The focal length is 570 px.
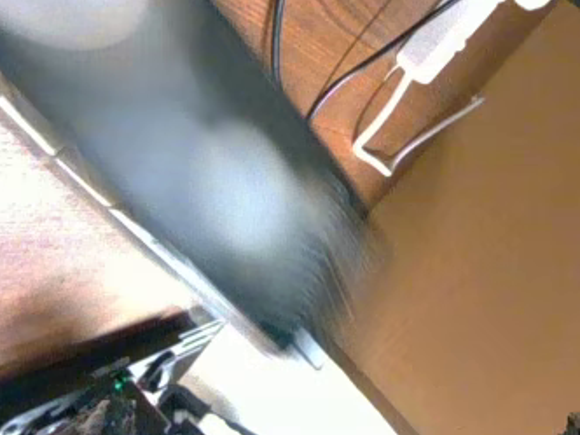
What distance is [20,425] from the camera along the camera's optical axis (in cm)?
40.1

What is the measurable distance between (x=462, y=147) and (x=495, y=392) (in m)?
0.38

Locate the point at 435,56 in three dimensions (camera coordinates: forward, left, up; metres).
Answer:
(0.477, -0.125, 0.137)

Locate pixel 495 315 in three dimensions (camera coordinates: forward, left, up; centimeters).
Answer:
(82.4, -31.1, -14.8)

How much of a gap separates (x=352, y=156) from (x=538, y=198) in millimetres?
362

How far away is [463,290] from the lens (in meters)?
0.84

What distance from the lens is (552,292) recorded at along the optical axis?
78.6 centimetres

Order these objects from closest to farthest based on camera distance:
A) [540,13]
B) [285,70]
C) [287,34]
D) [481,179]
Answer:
[287,34] → [285,70] → [540,13] → [481,179]

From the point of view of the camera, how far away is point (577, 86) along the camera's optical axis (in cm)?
78.2

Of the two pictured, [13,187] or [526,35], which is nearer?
[13,187]

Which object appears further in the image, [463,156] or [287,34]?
[463,156]

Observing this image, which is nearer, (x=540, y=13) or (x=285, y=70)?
(x=285, y=70)

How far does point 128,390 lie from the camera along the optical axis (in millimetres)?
468

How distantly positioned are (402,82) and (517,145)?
378mm

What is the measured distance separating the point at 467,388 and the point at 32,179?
2.445 feet

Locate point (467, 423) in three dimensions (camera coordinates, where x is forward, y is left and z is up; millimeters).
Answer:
(840, -274, -319)

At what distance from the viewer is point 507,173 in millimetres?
821

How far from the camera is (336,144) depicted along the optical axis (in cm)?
53.2

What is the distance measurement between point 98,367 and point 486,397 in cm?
59.9

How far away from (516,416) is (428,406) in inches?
5.28

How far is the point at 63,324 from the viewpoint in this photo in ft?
1.33

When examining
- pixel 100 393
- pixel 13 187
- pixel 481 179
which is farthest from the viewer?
pixel 481 179

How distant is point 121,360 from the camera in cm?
48.4
